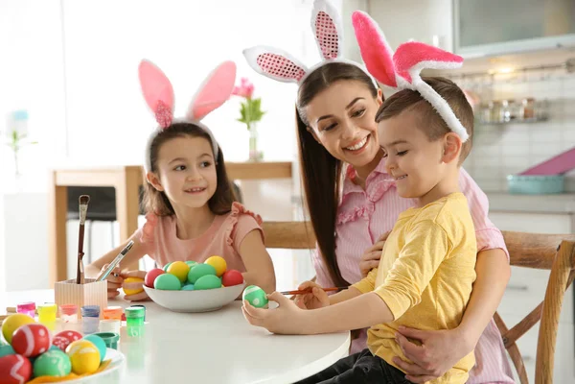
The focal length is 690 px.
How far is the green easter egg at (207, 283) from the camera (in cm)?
124.2
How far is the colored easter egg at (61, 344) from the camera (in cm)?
89.4
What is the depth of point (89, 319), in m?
1.144
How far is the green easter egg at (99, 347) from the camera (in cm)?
86.9
